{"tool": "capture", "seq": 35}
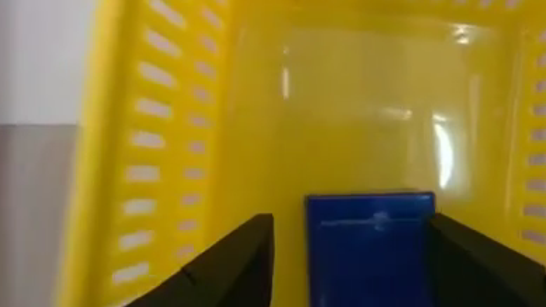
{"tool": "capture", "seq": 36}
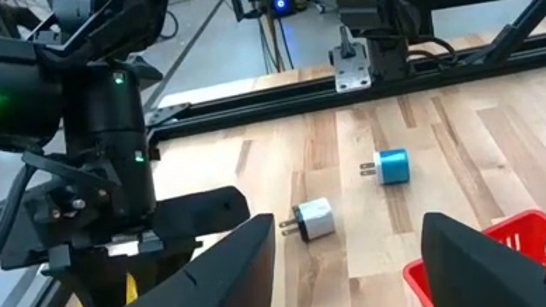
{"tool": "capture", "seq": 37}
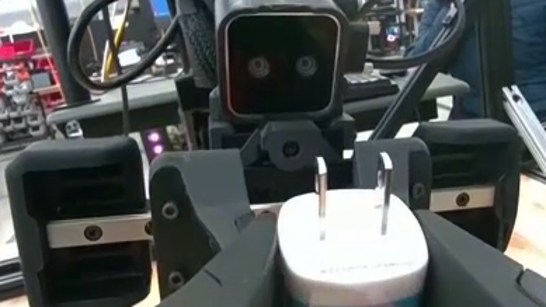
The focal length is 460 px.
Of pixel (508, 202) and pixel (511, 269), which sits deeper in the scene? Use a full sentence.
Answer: Comparing pixel (511, 269) and pixel (508, 202), the more distant object is pixel (508, 202).
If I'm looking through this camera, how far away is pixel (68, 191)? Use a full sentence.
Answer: The camera is separated from pixel (68, 191) by 0.155 m.
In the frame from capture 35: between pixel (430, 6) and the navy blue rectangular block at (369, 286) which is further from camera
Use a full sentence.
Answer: Between the navy blue rectangular block at (369, 286) and pixel (430, 6), the one that lies farther from the camera is pixel (430, 6).
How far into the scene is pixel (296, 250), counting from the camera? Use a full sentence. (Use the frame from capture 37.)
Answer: The picture puts pixel (296, 250) at a depth of 0.085 m.
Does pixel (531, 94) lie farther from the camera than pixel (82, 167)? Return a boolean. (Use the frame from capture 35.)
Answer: True
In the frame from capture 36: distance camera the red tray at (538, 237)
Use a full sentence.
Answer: The red tray at (538, 237) sits 0.303 m from the camera.
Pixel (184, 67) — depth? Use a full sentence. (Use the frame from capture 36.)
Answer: Relative to the camera, pixel (184, 67) sits at a depth of 3.673 m.
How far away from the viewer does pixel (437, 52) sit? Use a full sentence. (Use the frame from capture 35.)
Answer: The z-distance from the camera to pixel (437, 52) is 0.128 m.
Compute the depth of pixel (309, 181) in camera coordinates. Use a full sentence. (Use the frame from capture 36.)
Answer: The picture puts pixel (309, 181) at a depth of 0.513 m.
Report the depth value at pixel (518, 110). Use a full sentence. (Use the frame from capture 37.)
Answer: From where the picture was taken, pixel (518, 110) is about 0.536 m away.
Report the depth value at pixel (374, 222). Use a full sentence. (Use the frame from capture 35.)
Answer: The distance between the lens and pixel (374, 222) is 0.102 m.
